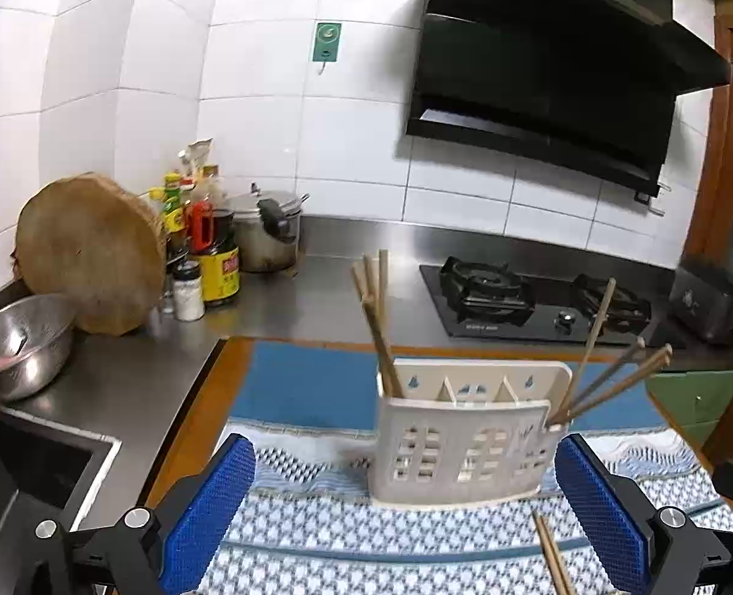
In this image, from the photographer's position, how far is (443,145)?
1034 millimetres

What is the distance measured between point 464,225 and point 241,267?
0.67 metres

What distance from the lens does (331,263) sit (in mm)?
1075

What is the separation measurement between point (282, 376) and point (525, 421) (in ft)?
1.13

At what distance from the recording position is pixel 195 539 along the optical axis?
6.8cm

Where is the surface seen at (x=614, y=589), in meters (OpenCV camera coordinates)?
(0.236, 0.283, 0.222)

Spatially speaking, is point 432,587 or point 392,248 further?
point 392,248

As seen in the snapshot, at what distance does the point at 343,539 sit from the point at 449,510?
11.5 centimetres

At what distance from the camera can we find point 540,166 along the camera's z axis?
3.449 ft

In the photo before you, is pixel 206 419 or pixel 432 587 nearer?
pixel 432 587

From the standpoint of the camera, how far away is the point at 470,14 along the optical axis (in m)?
0.79

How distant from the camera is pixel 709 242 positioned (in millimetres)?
1016

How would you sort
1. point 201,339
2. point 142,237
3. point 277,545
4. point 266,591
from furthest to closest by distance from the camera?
point 201,339 > point 142,237 > point 277,545 > point 266,591

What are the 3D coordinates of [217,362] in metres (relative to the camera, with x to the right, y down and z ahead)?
(-0.243, 0.100, 0.570)

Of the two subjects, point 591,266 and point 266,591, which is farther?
point 591,266

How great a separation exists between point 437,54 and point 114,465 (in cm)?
110.7

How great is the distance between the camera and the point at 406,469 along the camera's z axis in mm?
315

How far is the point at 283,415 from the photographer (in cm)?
45.4

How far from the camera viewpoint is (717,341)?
794 millimetres

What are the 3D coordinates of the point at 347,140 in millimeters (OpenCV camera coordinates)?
(-62, -455, 1029)

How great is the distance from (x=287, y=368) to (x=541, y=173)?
0.98m

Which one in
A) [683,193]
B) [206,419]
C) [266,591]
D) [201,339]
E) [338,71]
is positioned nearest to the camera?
[266,591]
